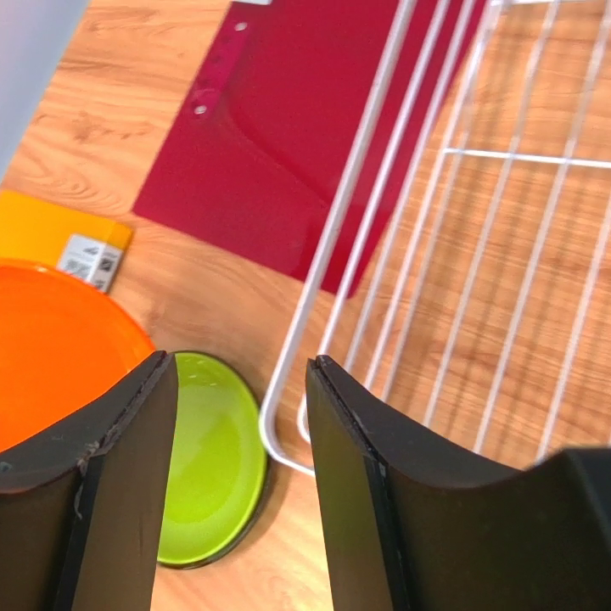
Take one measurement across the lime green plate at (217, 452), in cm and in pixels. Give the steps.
Physical size ≈ 13.8 cm
Opposite edges: (208, 562), (225, 364)
Apparent size = √((225 - 208)² + (562 - 364)²) = 199 px
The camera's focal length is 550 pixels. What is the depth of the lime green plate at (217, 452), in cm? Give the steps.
Depth = focal length × physical size / apparent size = 550 × 13.8 / 199 = 38.1 cm
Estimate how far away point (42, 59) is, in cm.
68.8
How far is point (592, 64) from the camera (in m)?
0.347
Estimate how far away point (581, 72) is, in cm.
34.9
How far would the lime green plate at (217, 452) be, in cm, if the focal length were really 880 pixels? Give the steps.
Depth = focal length × physical size / apparent size = 880 × 13.8 / 199 = 61.0 cm
